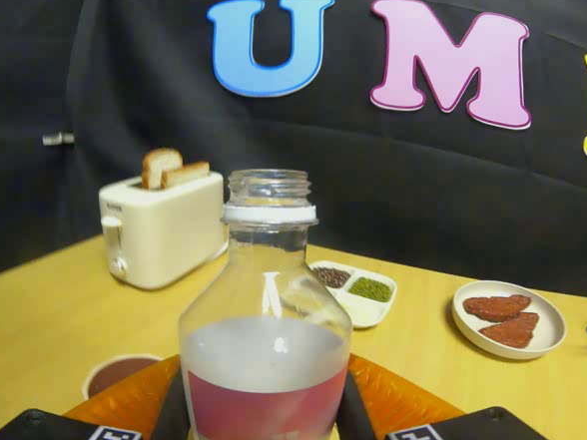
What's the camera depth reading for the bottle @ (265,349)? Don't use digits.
Nine centimetres.
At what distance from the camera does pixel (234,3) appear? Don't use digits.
Sixty-four centimetres.
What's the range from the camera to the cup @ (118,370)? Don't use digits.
Twenty centimetres.
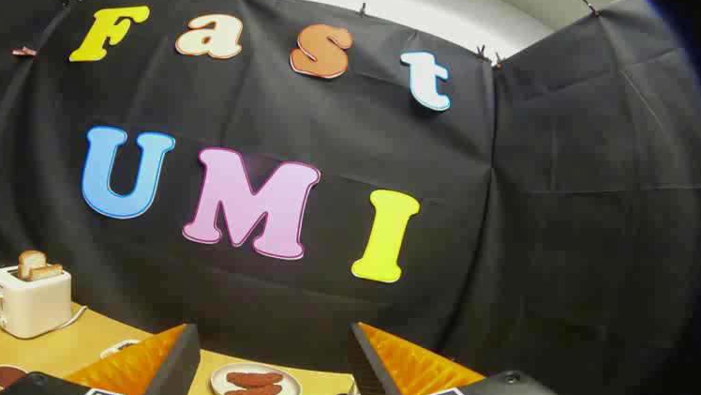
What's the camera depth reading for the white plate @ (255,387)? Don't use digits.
Fifty centimetres.
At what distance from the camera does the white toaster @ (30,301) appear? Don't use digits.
Thirty-three centimetres.
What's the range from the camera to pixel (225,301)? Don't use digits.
Seventy-six centimetres.
